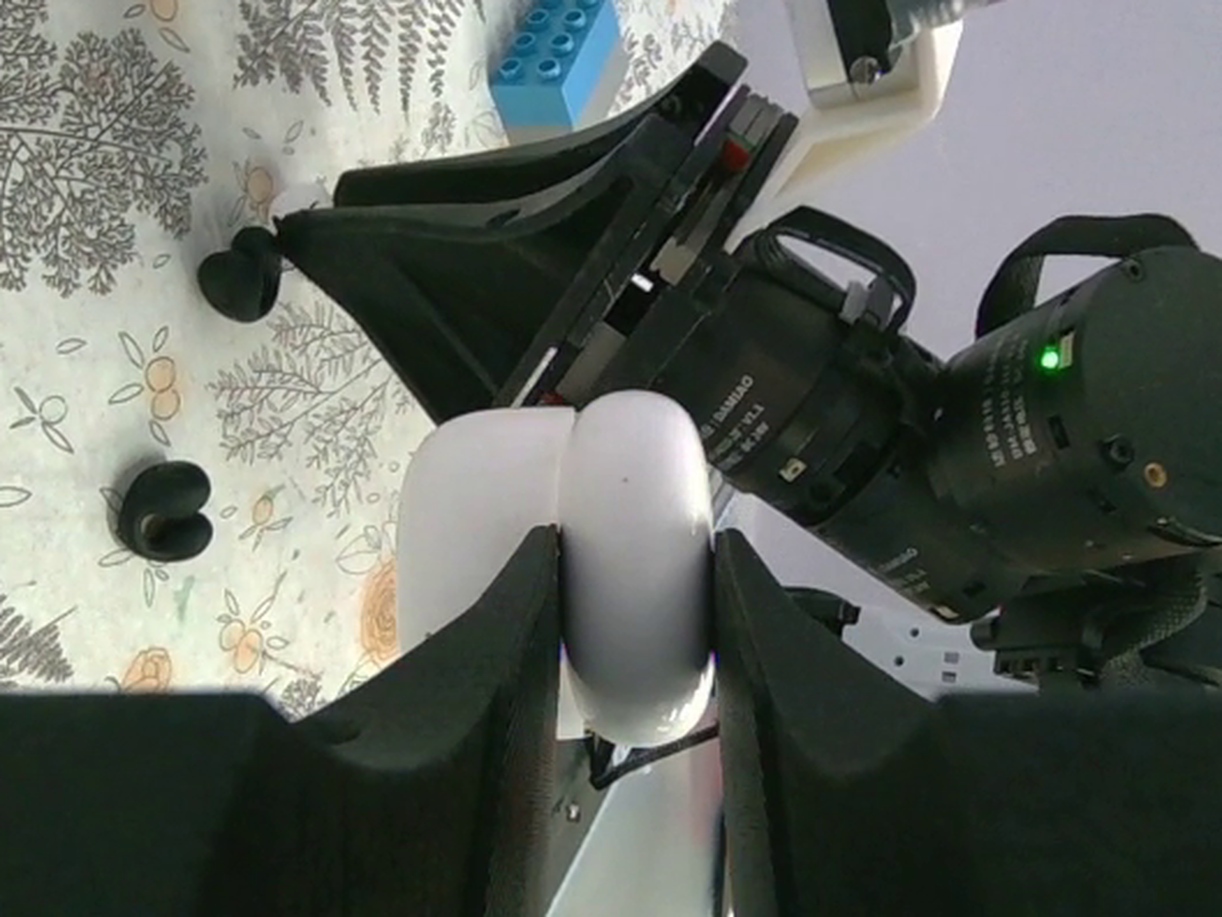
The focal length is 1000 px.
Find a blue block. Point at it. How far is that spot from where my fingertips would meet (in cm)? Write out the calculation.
Where the fingertips would meet: at (645, 539), depth ≈ 14.9 cm
Blue block: at (563, 49), depth ≈ 38.9 cm
Forward = object depth − fingertip depth = 38.9 − 14.9 = 24.0 cm
Right of the fingertips ≈ -3.5 cm
Down from the fingertips ≈ -16.1 cm
Distance = √(forward² + right² + down²) = √(24.0² + (-3.5)² + (-16.1)²) = 29.1 cm
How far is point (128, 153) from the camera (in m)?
0.233
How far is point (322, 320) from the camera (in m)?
0.310
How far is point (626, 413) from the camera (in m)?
0.147
